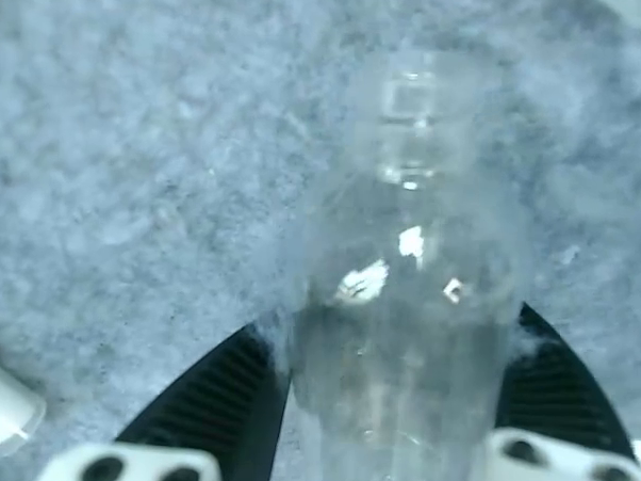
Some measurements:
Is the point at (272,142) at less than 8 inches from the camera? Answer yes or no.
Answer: Yes
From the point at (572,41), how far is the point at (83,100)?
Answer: distance from the point at (572,41) to the point at (83,100) is roughly 3.4 inches
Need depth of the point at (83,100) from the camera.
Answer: Looking through the camera, the point at (83,100) is about 3.5 inches away.
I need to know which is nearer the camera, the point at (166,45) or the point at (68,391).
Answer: For the point at (166,45) versus the point at (68,391), closer to the camera is the point at (166,45).
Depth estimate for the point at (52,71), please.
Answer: The point at (52,71) is at a depth of 3.4 inches.
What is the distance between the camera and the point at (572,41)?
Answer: From where the picture was taken, the point at (572,41) is about 3.2 inches away.
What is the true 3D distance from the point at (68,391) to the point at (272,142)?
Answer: The direct distance between the point at (68,391) and the point at (272,142) works out to 3.8 inches.
